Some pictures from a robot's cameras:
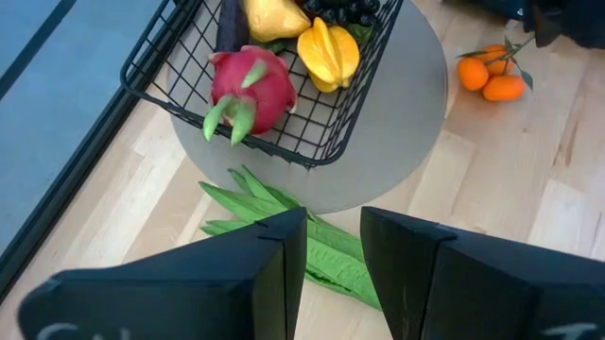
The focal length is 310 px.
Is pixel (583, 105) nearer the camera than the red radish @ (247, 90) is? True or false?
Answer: False
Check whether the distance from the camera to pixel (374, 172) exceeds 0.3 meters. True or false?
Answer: True
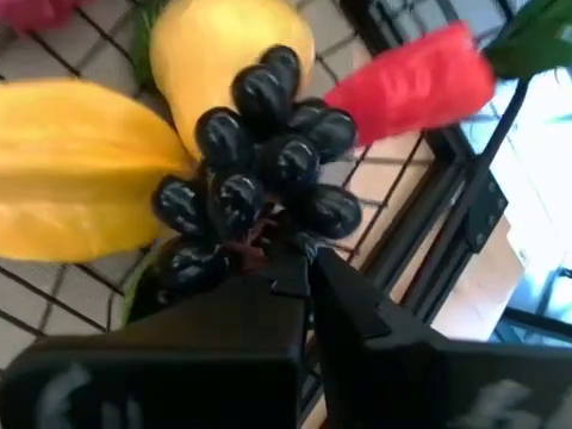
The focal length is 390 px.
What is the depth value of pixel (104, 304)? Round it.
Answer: ~0.20 meters
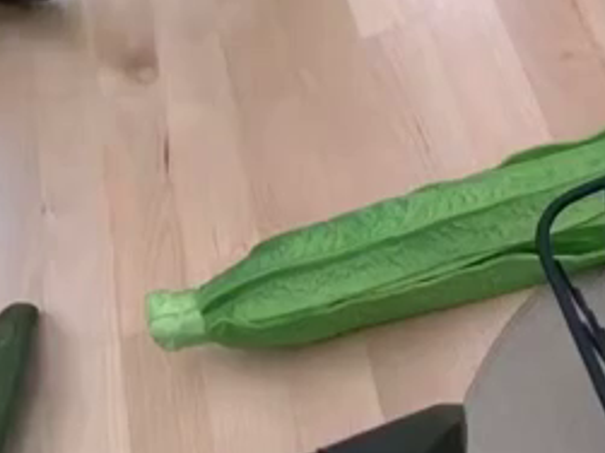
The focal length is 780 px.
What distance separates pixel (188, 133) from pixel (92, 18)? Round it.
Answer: ~0.16 meters
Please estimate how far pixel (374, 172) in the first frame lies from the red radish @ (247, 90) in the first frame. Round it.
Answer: ~0.19 meters
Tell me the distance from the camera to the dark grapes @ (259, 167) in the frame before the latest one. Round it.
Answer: ~0.11 meters
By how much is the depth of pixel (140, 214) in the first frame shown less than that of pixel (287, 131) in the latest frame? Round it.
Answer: 0.15 meters
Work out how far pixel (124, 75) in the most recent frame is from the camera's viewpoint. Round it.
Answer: ~0.62 meters
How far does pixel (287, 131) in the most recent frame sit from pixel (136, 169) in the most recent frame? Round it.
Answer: ~0.11 meters
